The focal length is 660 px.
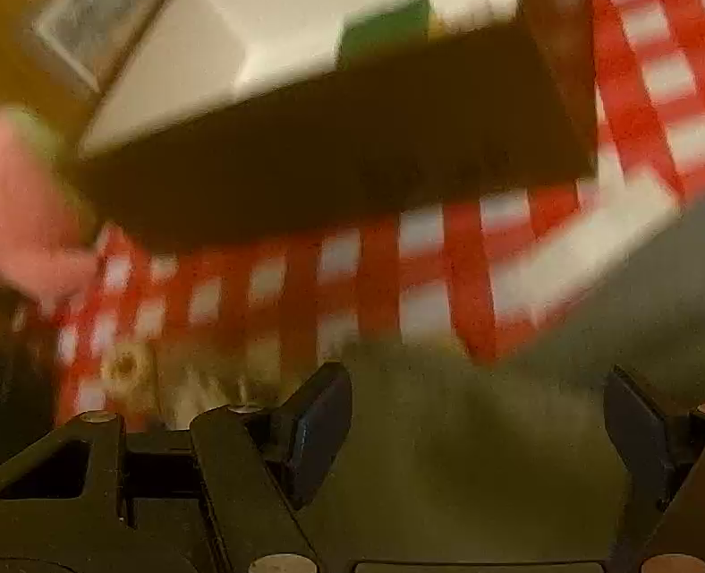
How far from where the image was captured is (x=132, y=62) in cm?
49.4

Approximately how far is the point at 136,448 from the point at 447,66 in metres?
0.23

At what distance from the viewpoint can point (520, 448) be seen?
244 mm

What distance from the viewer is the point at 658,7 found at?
1.201ft

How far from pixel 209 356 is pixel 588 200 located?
22.1cm

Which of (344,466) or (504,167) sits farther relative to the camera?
(504,167)

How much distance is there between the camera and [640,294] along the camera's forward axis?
10.21 inches

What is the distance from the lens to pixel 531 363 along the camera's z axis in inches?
10.73

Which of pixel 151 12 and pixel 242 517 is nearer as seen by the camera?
pixel 242 517

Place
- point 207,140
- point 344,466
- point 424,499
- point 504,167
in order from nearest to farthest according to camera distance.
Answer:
1. point 424,499
2. point 344,466
3. point 504,167
4. point 207,140

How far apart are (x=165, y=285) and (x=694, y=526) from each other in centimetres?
46.3

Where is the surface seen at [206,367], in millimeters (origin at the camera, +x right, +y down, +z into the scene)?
(-80, 44, 356)

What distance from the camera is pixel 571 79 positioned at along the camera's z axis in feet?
0.99

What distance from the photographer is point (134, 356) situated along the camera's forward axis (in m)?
0.45

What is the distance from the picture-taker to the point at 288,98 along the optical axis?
317 millimetres

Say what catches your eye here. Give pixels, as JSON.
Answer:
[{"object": "green sponge", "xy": [386, 29]}]

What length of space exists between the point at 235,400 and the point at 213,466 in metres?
0.27

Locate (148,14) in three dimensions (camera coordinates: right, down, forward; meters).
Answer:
(-0.179, -0.219, 0.511)
